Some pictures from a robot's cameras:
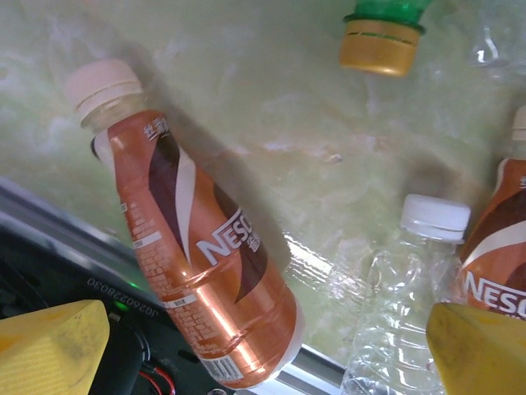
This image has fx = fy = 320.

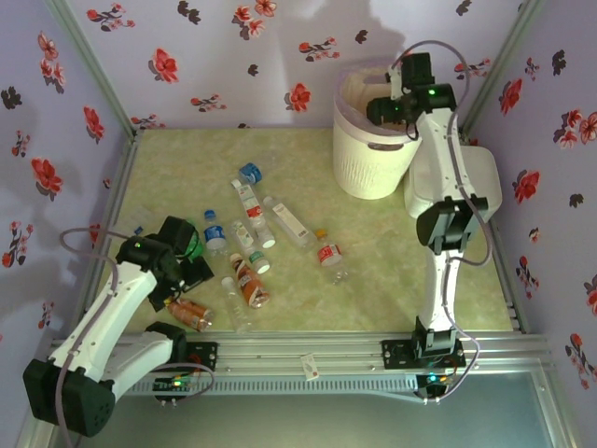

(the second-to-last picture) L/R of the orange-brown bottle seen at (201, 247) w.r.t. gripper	left
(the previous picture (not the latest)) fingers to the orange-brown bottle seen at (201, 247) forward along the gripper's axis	4.2 centimeters
